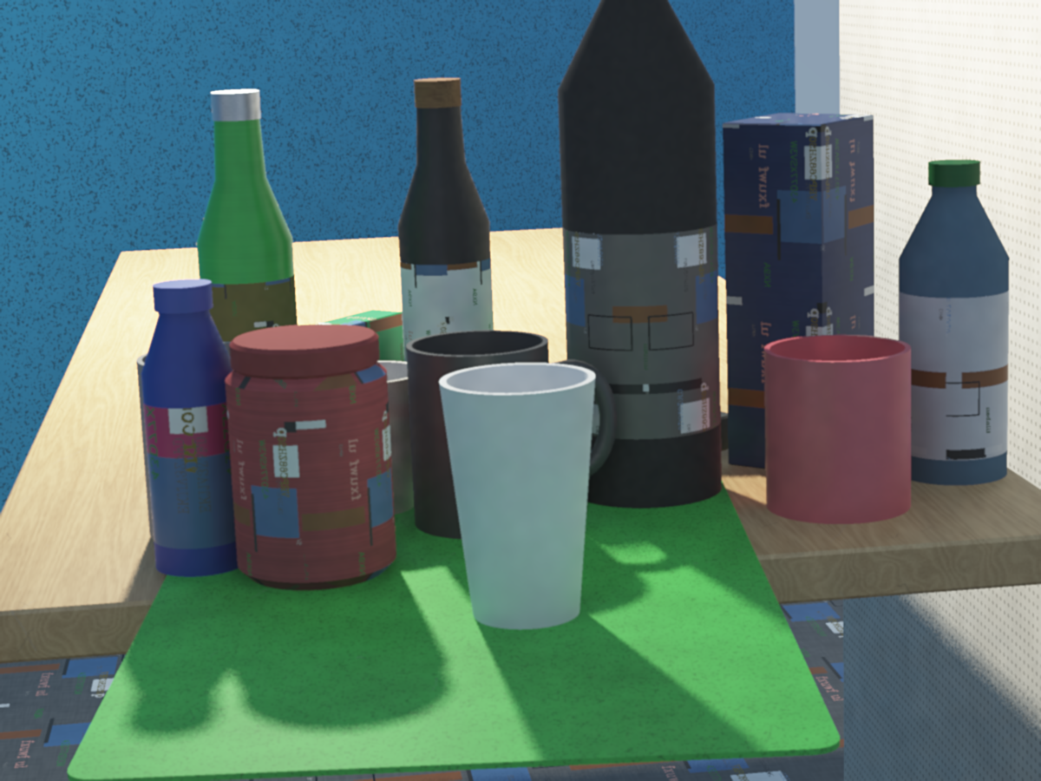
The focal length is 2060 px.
[INFO] the spot at pixel (760, 462) distance to camera (centimetres): 124.9
[INFO] 3D dist the bottle near (188, 434) to the mug near (838, 429) (centimetres): 34.6
[INFO] proximity winner the spot at pixel (476, 261) vs the spot at pixel (657, 314): spot at pixel (657, 314)
[INFO] the box near (792, 248) depth (from camera) (centimetres): 120.9
[INFO] the mug near (838, 429) depth estimate (centimetres): 111.3
[INFO] far object the spot at pixel (62, 189) vs the bottle near (188, 434): spot at pixel (62, 189)
